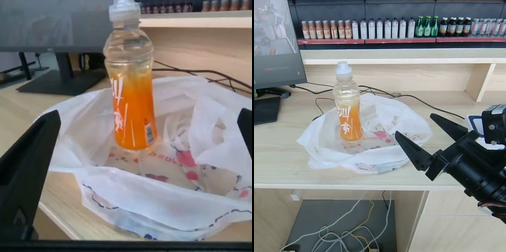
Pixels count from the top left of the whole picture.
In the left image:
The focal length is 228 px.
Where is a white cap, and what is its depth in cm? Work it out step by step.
Location: (124, 12)
Endpoints: (109, 11), (139, 11)
Apparent size = 139 − 109 = 30 px
True size ≈ 3.7 cm
Depth = focal length × true size / apparent size = 228 × 3.7 / 30 = 28.1 cm
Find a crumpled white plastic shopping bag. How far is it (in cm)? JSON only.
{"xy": [211, 203], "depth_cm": 22.9}
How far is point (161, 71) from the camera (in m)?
0.689
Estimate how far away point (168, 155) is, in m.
0.366
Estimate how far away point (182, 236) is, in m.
0.231
